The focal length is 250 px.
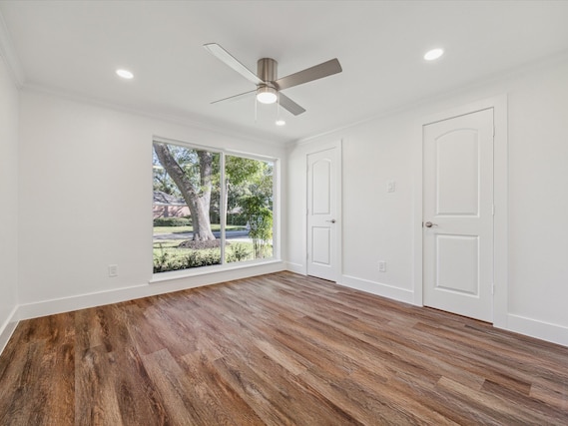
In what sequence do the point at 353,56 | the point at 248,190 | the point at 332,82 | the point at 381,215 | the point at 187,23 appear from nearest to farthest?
1. the point at 187,23
2. the point at 353,56
3. the point at 332,82
4. the point at 381,215
5. the point at 248,190

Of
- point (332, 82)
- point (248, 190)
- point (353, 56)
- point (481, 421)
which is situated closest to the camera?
point (481, 421)

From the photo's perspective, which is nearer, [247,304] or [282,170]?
[247,304]

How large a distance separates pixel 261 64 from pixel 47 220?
2.61 metres

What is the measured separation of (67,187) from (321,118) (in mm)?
3051

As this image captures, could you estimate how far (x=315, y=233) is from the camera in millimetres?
4076

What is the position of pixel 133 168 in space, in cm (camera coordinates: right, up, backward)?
(-183, 55, -302)

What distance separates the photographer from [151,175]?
315cm

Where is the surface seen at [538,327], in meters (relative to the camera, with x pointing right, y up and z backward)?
(2.11, -0.95, -2.14)

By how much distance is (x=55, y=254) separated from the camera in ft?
8.33

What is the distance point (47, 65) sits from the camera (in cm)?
212

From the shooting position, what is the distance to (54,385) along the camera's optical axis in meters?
1.47

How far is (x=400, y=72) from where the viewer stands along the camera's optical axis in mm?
2291

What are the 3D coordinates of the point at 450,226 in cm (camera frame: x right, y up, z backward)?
(172, -14, -266)

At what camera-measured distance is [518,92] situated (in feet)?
7.47

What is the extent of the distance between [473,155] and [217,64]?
100 inches

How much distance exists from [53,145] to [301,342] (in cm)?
310

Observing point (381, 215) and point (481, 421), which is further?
point (381, 215)

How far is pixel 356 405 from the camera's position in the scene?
138cm

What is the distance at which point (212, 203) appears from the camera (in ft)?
12.5

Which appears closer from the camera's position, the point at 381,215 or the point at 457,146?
the point at 457,146

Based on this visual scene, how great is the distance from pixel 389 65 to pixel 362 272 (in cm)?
241

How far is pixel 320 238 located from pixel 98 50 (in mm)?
3339
